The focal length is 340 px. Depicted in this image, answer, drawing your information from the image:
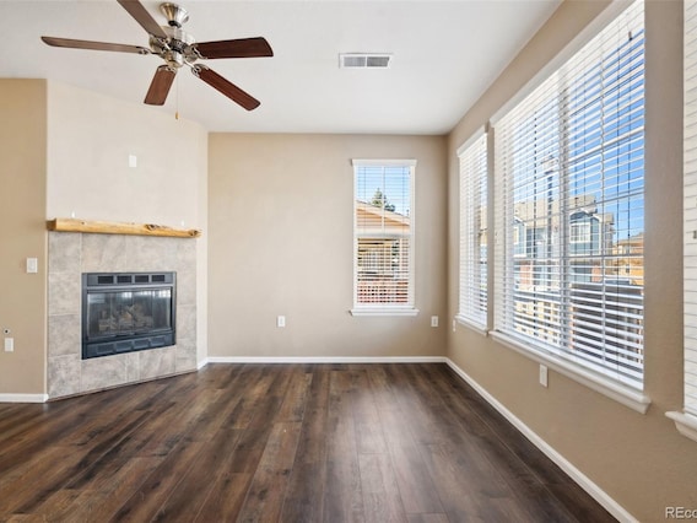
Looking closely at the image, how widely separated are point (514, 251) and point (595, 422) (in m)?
1.33

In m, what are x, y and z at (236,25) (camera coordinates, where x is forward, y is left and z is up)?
(2.32, 0.76, 1.60)

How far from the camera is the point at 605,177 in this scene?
176cm

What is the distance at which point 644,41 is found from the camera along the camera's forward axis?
4.95 feet

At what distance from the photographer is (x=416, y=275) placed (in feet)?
14.2

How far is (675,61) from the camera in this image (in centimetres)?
138

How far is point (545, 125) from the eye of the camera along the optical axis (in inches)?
89.9

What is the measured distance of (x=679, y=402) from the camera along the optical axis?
53.5 inches

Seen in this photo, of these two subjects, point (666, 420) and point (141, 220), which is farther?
point (141, 220)

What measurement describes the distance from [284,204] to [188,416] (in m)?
2.53

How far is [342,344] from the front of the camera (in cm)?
429

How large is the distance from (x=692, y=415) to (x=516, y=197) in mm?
1793

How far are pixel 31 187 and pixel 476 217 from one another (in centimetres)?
420

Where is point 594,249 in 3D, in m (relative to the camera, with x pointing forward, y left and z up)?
(1.86, -1.35, 0.06)

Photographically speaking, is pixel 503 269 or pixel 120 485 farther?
pixel 503 269

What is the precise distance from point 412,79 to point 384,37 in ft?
2.03

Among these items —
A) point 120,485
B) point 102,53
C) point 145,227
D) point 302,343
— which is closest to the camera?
point 120,485

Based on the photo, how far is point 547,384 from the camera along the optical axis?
219cm

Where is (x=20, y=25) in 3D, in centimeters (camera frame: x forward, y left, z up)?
(238, 226, 163)

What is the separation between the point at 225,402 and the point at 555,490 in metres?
2.55

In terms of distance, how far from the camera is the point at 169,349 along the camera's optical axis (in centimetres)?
380

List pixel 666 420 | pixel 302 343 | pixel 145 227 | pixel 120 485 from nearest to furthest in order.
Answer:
pixel 666 420 < pixel 120 485 < pixel 145 227 < pixel 302 343
